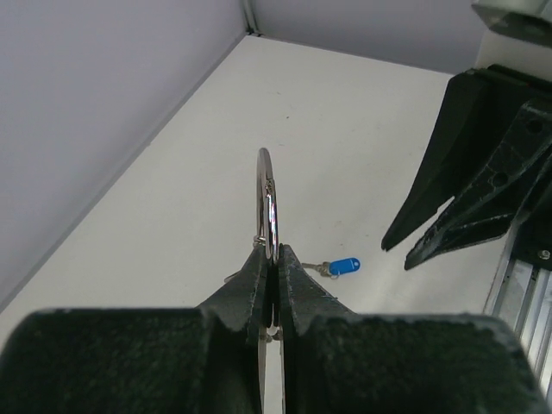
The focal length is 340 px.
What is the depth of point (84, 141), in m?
0.65
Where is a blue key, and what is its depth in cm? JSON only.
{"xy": [349, 265], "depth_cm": 52.3}
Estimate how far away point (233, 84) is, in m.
0.80
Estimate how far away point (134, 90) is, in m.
0.70
